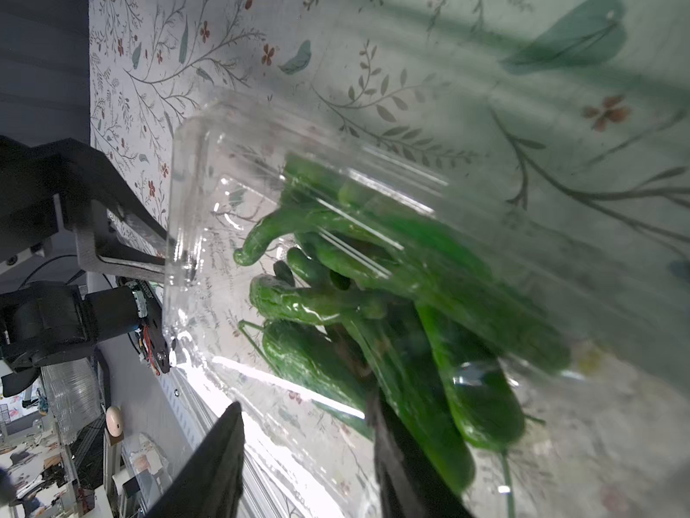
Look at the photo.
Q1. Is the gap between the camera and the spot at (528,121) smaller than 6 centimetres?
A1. No

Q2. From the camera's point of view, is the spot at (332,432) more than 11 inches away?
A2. No

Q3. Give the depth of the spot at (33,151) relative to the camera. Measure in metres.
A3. Roughly 0.118 metres

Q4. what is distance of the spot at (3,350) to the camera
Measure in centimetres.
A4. Roughly 25.1 centimetres

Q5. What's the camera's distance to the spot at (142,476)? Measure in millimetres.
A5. Roughly 550 millimetres

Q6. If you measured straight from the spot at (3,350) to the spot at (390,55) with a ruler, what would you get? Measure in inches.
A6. Roughly 16.4 inches

